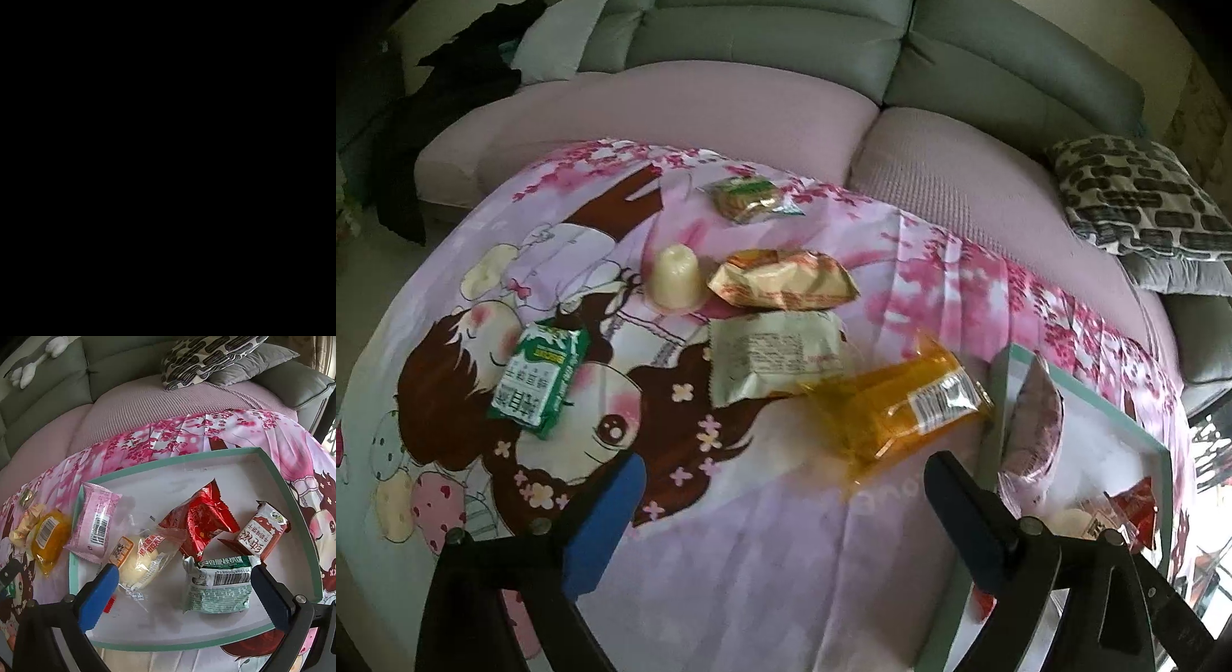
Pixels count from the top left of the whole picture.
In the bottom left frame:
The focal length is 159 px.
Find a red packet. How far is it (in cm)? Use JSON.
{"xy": [204, 517], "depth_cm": 14.7}
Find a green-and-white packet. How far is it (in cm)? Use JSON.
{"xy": [220, 586], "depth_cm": 13.0}
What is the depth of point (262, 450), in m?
0.204
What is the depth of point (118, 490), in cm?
22.9
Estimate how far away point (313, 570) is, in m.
0.132
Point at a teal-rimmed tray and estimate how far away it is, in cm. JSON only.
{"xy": [265, 460], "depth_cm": 20.5}
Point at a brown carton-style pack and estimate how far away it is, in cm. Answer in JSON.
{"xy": [261, 532], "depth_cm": 15.5}
